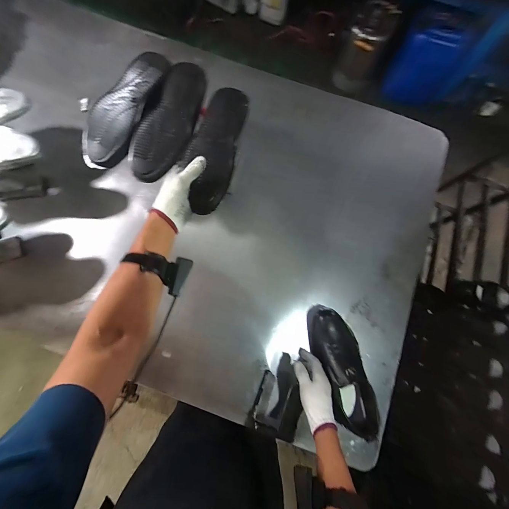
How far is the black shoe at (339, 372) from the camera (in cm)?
57.1
